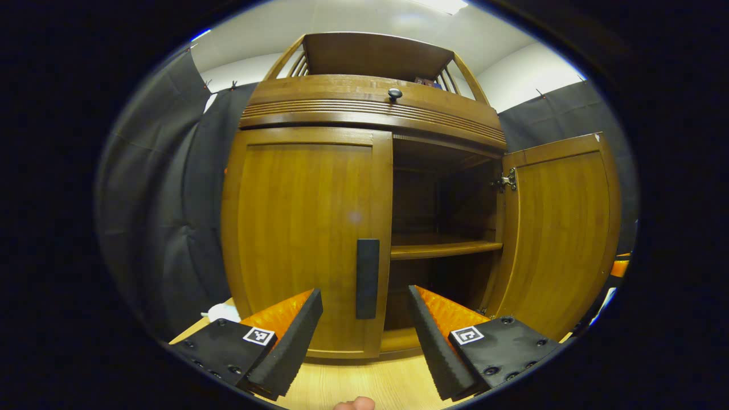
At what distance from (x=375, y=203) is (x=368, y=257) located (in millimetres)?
89

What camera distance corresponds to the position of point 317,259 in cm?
25.5

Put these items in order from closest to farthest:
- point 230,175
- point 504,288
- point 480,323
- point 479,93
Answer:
1. point 480,323
2. point 230,175
3. point 504,288
4. point 479,93

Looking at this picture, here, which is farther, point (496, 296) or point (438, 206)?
point (438, 206)

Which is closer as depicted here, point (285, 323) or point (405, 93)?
point (285, 323)

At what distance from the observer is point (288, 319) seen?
87mm

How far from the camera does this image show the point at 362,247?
23.6 cm

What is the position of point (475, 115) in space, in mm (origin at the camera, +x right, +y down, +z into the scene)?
(248, -230, 298)

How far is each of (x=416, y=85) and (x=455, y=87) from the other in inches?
12.23

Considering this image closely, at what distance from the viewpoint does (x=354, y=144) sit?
0.27 metres

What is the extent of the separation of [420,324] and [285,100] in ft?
1.30

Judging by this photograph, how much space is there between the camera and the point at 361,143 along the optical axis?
0.26m

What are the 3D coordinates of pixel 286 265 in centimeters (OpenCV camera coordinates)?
(-11.8, 10.1, 24.9)

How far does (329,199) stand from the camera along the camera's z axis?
10.22 inches

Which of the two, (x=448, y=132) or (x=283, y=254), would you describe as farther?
(x=448, y=132)

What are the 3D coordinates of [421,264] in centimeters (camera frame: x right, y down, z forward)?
(22.2, 24.7, 64.0)

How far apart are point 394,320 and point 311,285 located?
33.6 cm

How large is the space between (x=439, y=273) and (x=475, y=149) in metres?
0.49

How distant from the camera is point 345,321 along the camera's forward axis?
0.26 metres

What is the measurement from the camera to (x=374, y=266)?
0.23 metres

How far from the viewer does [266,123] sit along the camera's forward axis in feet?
0.81

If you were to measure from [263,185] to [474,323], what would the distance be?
0.990ft

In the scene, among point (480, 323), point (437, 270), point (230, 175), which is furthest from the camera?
point (437, 270)
